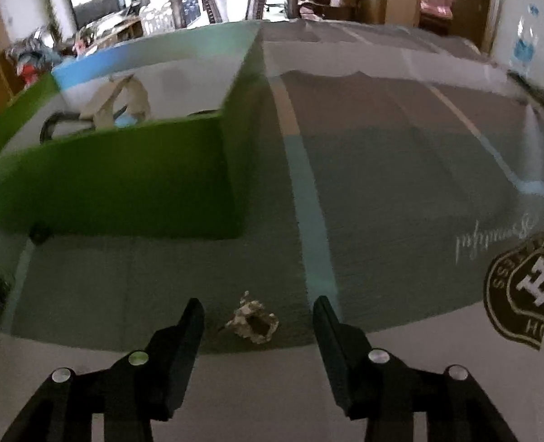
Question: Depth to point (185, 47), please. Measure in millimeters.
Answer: 241

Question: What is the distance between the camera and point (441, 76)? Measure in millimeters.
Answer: 314

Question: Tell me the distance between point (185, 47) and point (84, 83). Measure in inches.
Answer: 5.6

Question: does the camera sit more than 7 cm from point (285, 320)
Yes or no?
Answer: yes

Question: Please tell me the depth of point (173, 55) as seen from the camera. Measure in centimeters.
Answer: 24.7

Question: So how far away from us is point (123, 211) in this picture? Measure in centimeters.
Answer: 13.7

